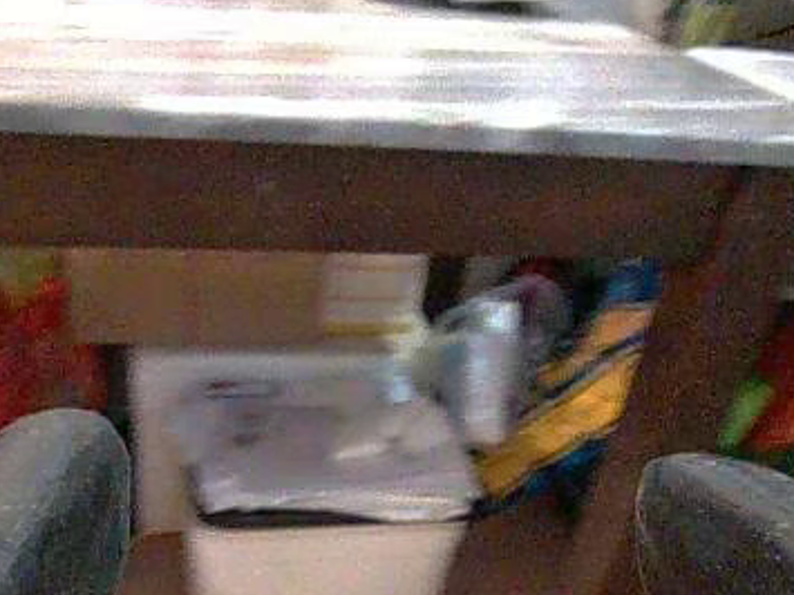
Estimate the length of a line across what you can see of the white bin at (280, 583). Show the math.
Real size ≈ 29.1 cm
Edges: (190, 582), (440, 586)
Size in pixels = √((440 − 190)² + (586 − 582)²) = 250 px
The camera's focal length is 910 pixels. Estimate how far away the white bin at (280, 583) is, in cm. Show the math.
Distance = focal length × real size / size in pixels = 910 × 29.1 / 250 = 105.9 cm
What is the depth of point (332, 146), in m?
0.539
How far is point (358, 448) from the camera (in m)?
1.019
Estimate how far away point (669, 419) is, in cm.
72.1
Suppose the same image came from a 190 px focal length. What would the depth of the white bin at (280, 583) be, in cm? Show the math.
Distance = focal length × real size / size in pixels = 190 × 29.1 / 250 = 22.1 cm
